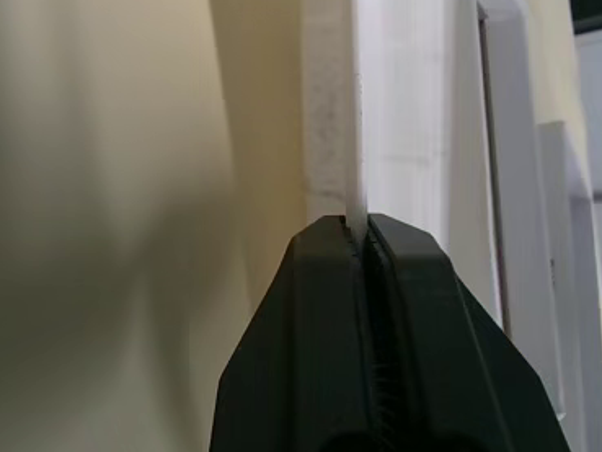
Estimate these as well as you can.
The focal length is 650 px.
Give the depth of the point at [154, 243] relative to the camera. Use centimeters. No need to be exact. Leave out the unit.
11
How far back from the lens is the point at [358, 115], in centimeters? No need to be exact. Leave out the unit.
10
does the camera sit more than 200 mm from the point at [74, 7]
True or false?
false
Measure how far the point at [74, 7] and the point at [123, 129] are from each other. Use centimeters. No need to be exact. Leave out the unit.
2
